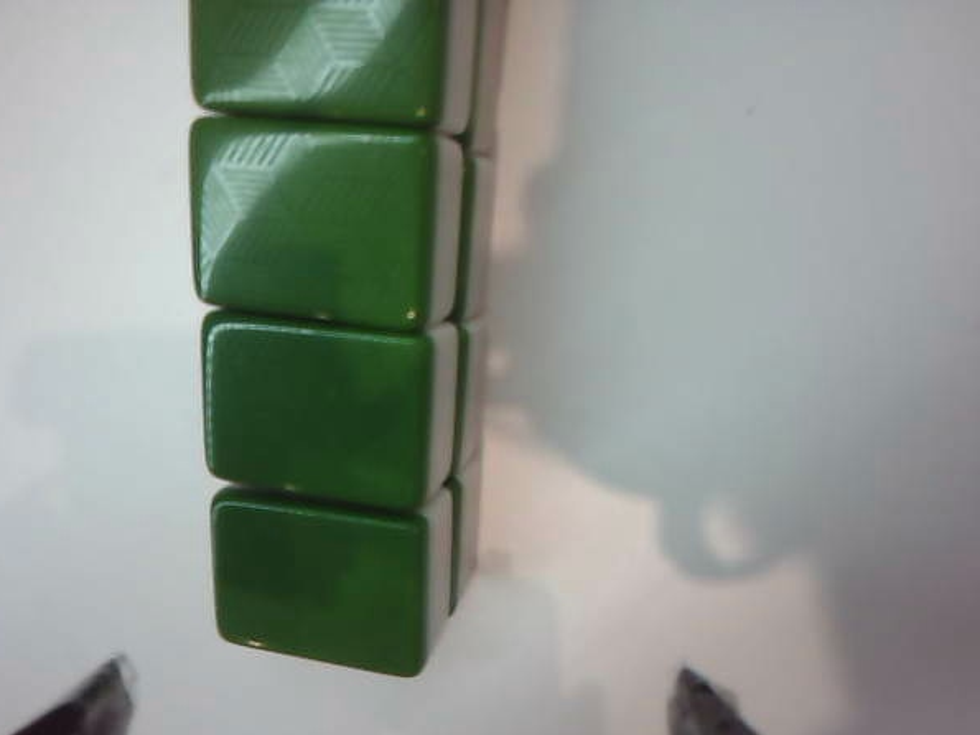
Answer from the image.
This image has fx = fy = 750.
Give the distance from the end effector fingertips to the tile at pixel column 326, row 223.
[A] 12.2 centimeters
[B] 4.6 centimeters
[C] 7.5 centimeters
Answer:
[C]
